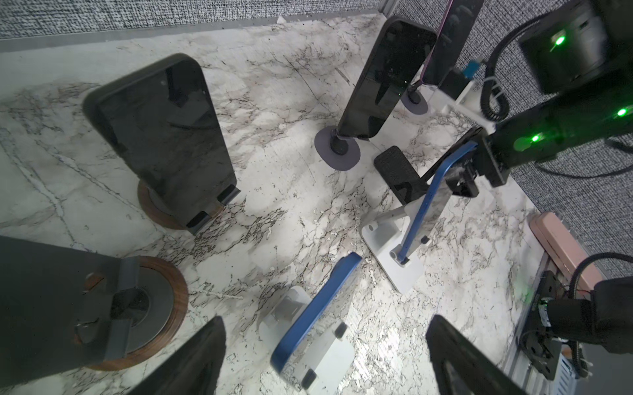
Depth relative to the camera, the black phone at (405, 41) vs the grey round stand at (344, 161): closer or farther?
closer

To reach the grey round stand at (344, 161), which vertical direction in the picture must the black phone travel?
down

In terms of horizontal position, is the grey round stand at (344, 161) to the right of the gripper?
yes

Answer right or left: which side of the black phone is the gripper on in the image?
left

